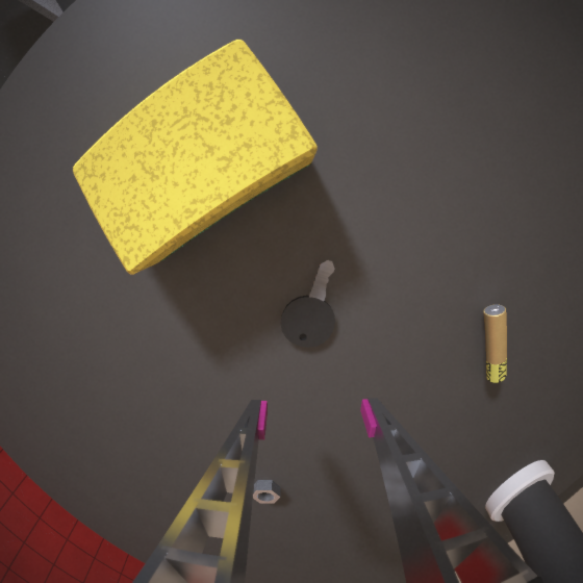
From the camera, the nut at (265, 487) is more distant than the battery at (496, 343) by 39 mm.
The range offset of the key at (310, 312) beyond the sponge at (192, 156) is 50 mm.
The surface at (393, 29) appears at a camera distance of 105 mm.
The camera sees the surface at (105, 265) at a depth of 142 mm.
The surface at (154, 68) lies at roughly 111 mm from the camera.
